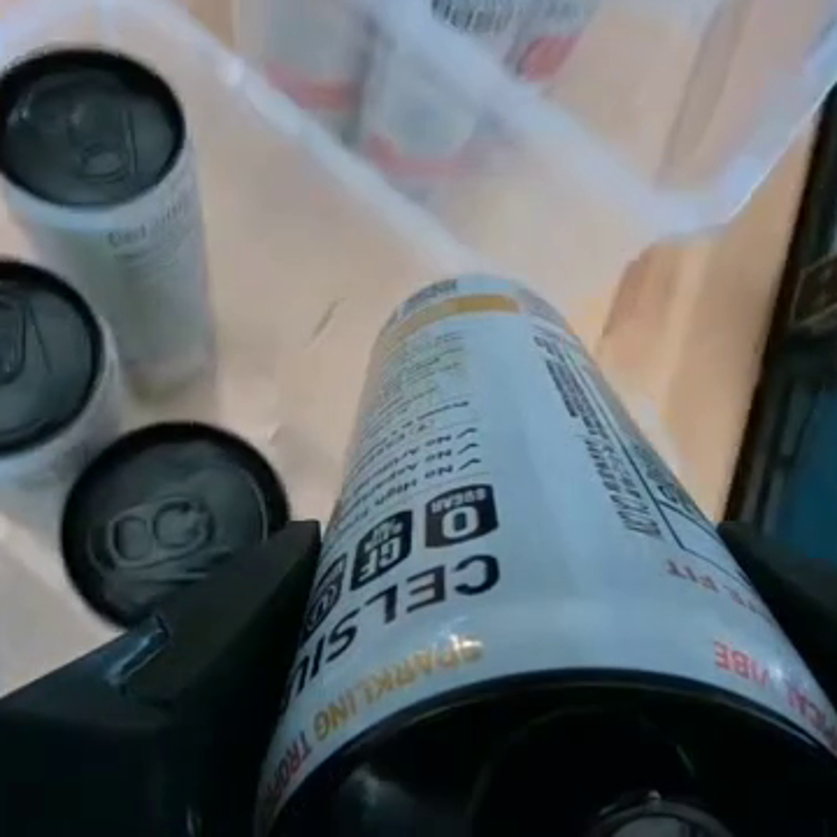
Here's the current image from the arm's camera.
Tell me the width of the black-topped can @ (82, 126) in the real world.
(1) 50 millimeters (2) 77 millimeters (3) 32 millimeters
1
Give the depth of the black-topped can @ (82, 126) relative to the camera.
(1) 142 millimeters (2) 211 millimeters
2
